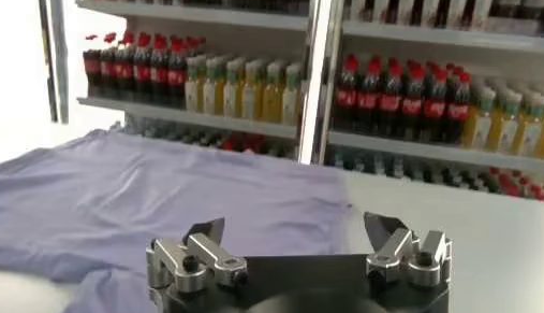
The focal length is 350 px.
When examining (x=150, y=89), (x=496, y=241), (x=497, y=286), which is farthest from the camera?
(x=150, y=89)

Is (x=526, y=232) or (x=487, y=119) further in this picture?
(x=487, y=119)

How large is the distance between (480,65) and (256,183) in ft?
2.90

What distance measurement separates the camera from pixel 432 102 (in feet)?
2.87

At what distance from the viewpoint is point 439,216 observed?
46.7 cm

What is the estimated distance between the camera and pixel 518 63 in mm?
1018

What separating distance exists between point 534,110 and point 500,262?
66.7 centimetres

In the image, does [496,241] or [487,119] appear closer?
[496,241]

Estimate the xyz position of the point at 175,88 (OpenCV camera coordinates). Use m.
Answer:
(-0.285, -0.201, 1.046)

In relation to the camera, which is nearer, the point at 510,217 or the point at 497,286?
the point at 497,286

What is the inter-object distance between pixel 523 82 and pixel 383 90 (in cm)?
47.7

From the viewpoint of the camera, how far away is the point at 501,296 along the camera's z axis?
342 millimetres

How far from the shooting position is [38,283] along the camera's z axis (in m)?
0.32

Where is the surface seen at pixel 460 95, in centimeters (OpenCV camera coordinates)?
(47.7, -15.5, 86.0)

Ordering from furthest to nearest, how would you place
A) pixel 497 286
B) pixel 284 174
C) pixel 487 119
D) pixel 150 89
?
1. pixel 150 89
2. pixel 487 119
3. pixel 284 174
4. pixel 497 286

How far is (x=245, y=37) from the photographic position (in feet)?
3.54

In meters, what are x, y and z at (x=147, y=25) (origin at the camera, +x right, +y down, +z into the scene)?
(-0.399, -0.421, 1.129)

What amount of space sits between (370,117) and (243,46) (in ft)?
1.51

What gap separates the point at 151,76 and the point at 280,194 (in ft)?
2.33

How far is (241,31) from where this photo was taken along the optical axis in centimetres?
107.4

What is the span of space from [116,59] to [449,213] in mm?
985

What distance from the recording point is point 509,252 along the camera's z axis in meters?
0.41

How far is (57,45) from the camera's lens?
1.21m
